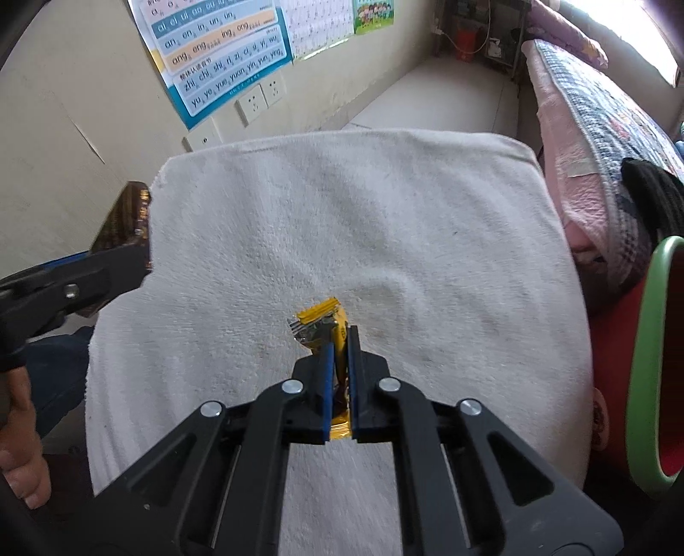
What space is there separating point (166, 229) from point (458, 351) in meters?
0.324

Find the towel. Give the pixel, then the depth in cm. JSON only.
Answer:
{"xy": [385, 214], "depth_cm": 23.7}

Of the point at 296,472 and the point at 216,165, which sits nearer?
the point at 296,472

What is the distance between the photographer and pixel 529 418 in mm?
143

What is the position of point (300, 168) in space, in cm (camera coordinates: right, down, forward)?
(-4.4, -11.1, 27.6)

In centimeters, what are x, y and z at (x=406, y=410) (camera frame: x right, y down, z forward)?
(1.9, 4.1, 6.6)

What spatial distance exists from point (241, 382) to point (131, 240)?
0.453 ft

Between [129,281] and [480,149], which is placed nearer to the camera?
[129,281]

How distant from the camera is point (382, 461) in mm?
148

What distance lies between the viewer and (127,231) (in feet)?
0.302

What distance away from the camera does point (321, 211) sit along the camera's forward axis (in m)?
0.247

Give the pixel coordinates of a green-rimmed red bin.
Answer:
(658, 364)

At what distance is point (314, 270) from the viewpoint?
22.0cm

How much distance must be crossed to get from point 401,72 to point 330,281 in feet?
5.103

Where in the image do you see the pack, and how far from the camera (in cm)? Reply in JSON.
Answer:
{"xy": [124, 218], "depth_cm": 9.4}

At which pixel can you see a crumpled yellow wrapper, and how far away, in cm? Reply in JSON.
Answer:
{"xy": [325, 325], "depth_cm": 13.3}

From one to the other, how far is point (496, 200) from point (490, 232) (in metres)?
0.045

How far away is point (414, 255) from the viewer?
0.710ft

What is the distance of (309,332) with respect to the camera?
13.5 centimetres

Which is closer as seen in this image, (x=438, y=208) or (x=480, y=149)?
(x=438, y=208)

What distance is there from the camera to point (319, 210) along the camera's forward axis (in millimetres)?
247
